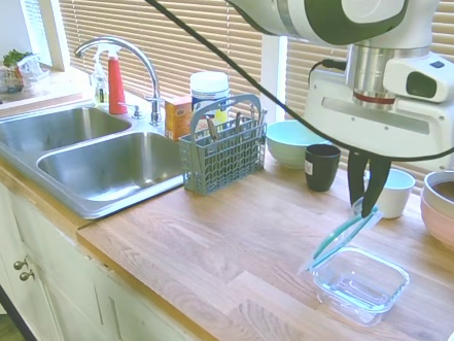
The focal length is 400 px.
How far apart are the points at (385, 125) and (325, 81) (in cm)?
9.4
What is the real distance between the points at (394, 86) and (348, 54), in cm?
6.7
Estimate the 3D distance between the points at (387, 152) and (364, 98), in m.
0.070
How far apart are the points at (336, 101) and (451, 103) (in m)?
0.137
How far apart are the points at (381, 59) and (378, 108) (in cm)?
6.5
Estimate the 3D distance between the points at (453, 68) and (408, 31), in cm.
6.1
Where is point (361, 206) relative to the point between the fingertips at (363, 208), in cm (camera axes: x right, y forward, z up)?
-0.7, -1.3, 0.3
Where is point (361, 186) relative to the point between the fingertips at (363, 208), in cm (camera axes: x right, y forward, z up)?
-1.0, -2.2, 2.9
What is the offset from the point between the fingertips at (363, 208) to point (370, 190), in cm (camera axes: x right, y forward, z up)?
-0.2, -3.2, 2.4
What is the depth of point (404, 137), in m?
0.447
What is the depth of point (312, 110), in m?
0.528
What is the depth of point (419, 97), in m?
0.411
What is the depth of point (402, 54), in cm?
40.3
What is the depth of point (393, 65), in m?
0.405
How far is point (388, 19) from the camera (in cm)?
35.9
